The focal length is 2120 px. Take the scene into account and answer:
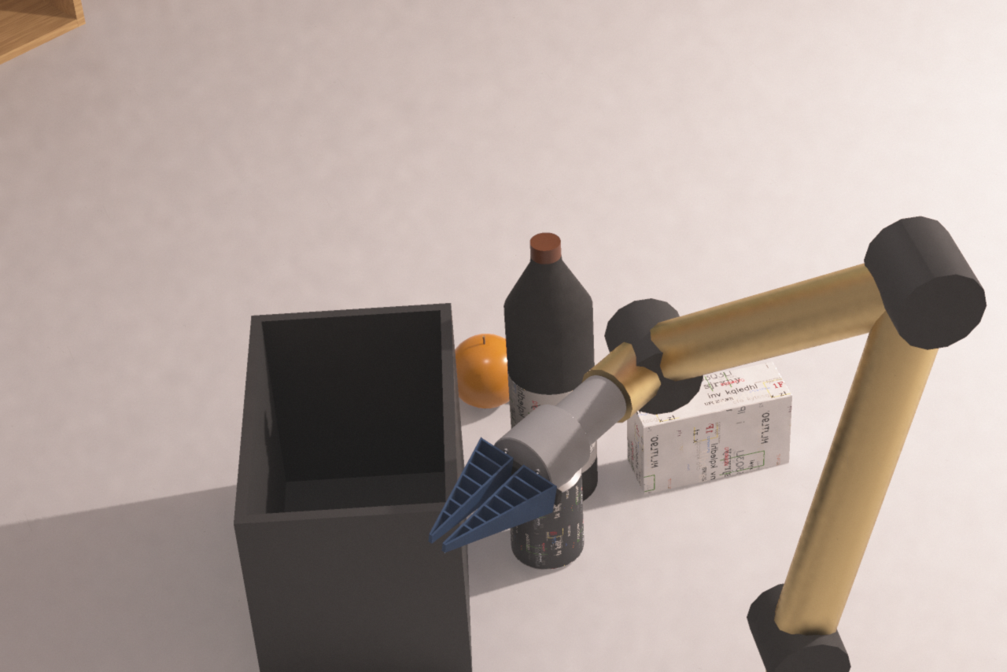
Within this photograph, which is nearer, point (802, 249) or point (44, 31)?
point (802, 249)

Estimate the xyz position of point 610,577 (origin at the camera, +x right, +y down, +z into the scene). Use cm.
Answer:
(10.7, 24.1, 211.6)

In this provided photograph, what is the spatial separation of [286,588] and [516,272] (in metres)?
0.69

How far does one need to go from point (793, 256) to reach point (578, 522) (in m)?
0.56

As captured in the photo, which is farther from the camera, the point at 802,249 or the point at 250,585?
the point at 802,249

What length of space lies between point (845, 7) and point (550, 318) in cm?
109.6

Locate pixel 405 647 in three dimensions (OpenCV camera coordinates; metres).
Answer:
(-0.092, 0.292, 1.993)

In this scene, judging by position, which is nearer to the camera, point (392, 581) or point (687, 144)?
point (392, 581)

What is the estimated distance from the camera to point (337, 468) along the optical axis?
2.24 meters

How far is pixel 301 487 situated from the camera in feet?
7.34

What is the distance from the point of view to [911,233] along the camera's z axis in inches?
64.07

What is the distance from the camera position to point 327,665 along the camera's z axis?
2.00 meters

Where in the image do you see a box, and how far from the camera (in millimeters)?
(714, 431), 2178 millimeters

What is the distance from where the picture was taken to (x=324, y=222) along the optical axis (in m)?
2.62

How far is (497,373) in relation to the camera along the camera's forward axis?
7.473ft

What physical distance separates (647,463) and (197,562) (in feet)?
1.55

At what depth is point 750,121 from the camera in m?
2.74

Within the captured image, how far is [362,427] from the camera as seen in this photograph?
2.20 m
